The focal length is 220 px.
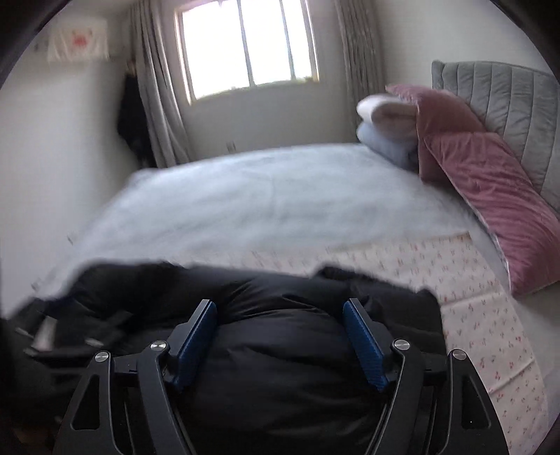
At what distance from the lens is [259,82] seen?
5.636 feet

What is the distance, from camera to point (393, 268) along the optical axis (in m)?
0.410

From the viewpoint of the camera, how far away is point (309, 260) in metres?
0.459

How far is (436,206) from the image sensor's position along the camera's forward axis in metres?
0.561

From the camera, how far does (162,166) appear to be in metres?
1.803

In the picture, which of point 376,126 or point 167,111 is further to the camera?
point 167,111

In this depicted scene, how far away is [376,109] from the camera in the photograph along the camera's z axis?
0.721 metres

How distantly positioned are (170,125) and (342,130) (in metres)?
1.722

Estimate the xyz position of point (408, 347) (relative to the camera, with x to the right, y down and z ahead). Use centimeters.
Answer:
(5.1, 4.2, 6.8)

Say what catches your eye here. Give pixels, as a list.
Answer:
- bright window (244,46)
- floral pink sheet (472,308)

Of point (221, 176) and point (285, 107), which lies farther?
point (285, 107)

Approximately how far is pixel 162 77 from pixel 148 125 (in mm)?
514

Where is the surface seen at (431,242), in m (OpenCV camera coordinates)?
(0.374, -0.003, 0.449)

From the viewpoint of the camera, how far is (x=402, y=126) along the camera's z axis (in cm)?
70.6

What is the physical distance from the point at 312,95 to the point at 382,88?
2.335 feet

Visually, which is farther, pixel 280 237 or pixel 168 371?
pixel 280 237

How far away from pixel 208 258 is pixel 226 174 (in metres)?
0.526

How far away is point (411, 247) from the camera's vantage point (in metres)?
0.447
